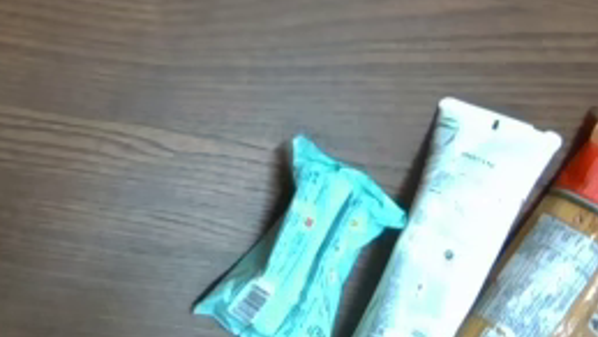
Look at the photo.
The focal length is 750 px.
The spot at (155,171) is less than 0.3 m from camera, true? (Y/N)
N
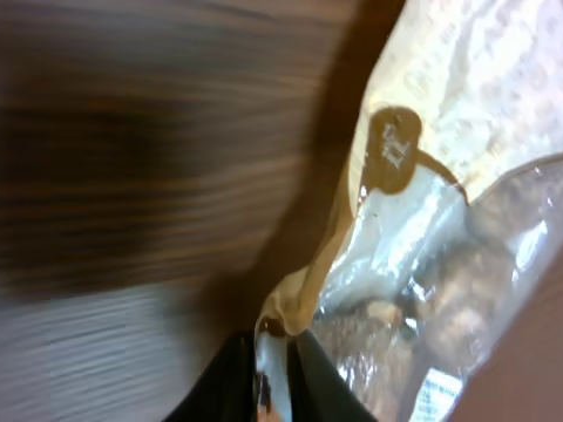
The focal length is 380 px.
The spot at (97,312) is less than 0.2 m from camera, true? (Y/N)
Y
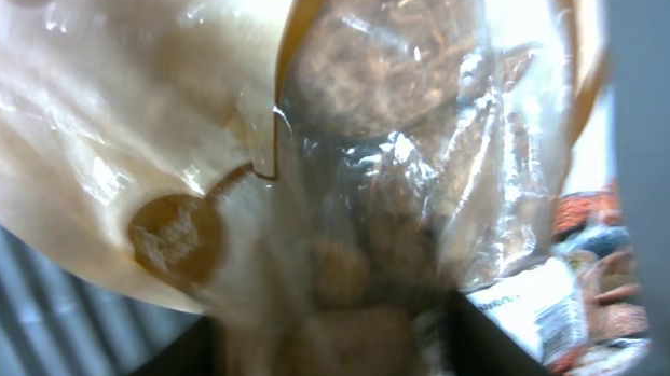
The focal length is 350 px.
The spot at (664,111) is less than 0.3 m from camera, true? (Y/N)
Y
